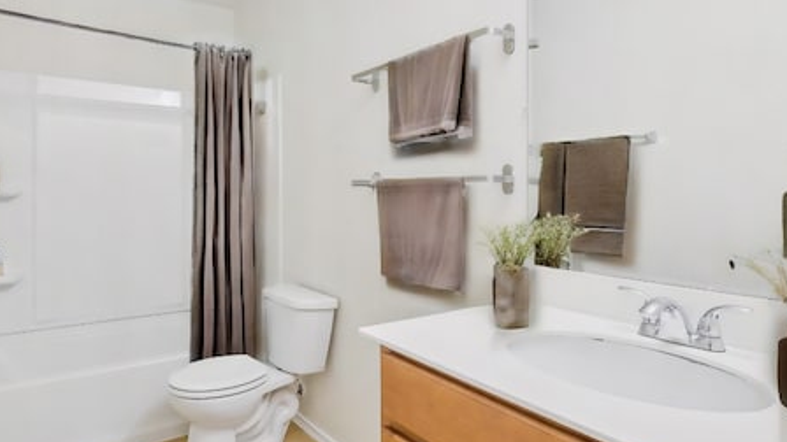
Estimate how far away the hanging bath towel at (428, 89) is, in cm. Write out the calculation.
Endpoints: (466, 35), (391, 142)
Actual span: about 43.9 cm
Span in the image = sqrt((466 - 391)^2 + (142 - 35)^2) = 131 px
Focal length: about 490 px
Distance = focal length * actual span / span in the image = 490 * 43.9 / 131 = 164.2 cm
